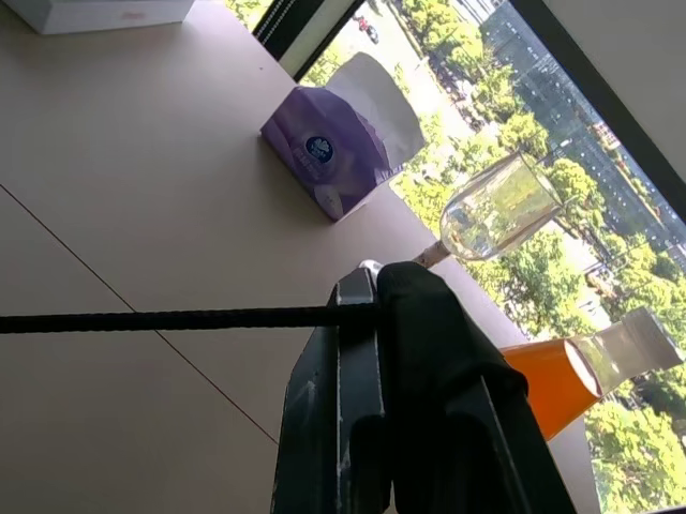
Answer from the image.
what's the real distance the surface at <154, 290> to the surface at <263, 229>
No need to be exact.
12 cm
Camera-to-surface at <263, 229> range? No need to be exact.
35 cm
In terms of distance to the camera, which is greater: the surface at <259, 183> or the surface at <79, 121>?
the surface at <259, 183>
